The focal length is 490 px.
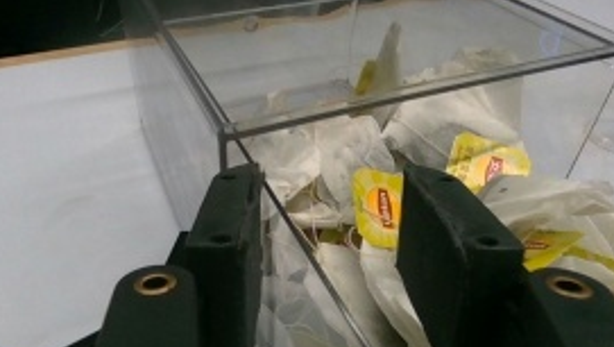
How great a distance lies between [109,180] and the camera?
0.903 ft

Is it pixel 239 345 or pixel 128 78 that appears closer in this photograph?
pixel 239 345

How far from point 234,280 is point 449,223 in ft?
0.12

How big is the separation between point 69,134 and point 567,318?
12.16 inches

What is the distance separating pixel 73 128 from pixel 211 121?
22.4 centimetres

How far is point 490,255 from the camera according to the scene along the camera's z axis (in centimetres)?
7.2

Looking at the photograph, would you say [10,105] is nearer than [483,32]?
No

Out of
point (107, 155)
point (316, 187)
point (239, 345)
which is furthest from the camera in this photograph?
point (107, 155)

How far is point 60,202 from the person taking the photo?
25.8 centimetres

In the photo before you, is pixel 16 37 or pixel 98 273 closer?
pixel 98 273

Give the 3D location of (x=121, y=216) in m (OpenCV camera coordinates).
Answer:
(-0.098, 0.023, 0.253)

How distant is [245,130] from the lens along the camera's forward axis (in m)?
0.13

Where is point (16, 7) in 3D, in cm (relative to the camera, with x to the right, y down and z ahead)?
(-89.8, -51.2, 147.5)

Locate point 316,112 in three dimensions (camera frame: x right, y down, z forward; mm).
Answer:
(2, -17, 136)

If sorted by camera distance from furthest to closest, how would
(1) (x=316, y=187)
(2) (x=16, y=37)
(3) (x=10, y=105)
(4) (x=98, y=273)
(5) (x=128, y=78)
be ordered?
1. (2) (x=16, y=37)
2. (5) (x=128, y=78)
3. (3) (x=10, y=105)
4. (4) (x=98, y=273)
5. (1) (x=316, y=187)

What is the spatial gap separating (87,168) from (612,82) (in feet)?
0.86

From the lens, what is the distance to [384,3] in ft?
0.98

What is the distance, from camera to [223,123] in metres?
0.13

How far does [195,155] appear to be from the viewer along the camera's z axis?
0.16 metres

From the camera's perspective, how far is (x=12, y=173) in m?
0.27

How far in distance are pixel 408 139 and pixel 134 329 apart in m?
0.16

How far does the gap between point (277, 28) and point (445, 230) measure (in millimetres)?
264

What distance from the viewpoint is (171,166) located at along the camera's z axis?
0.757 ft
